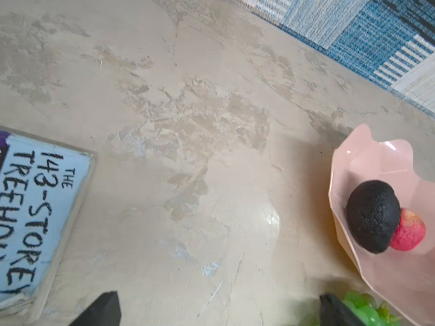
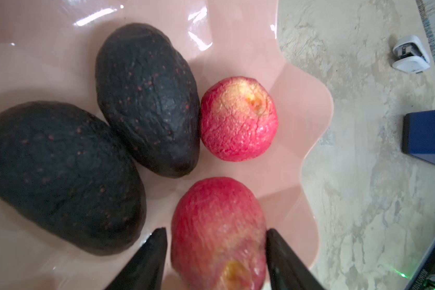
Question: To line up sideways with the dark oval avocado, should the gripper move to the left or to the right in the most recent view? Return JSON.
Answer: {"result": "left"}

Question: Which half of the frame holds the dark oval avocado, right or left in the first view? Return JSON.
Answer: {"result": "right"}

